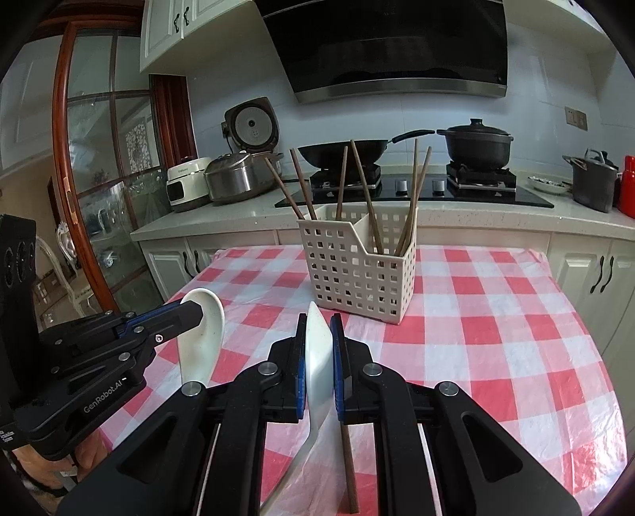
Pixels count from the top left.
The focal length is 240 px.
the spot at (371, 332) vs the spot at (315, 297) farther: spot at (315, 297)
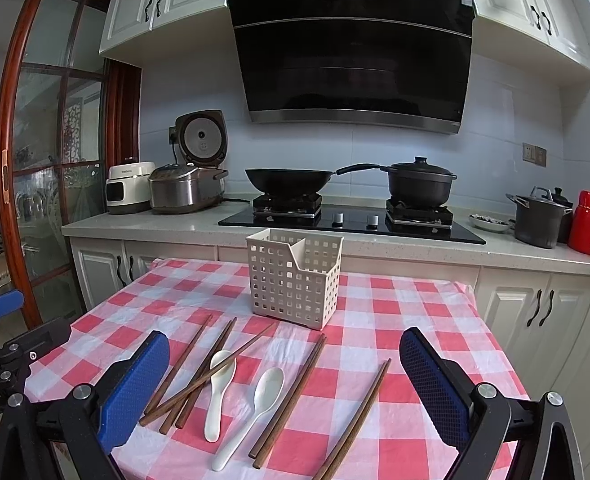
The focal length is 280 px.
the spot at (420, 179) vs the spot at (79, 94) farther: spot at (79, 94)
